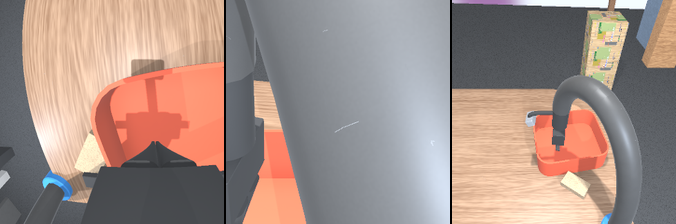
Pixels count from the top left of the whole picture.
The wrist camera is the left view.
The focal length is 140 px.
- Determine the distance from the box at pixel <90, 156> to the point at <137, 72>. I need it in cm.
- Approx. 17.6 centimetres
- At what distance from the camera does the bin at pixel <188, 117> appear? I need it in cm.
- Approx. 22.5 centimetres
- How much extra distance from the camera does the point at <43, 167> have compared with the point at <176, 40>? I need it in cm.
- Approx. 104.5 centimetres
- From this vantage point, how far off is the point at <6, 180>? I need it in cm.
- Approx. 140.6 centimetres
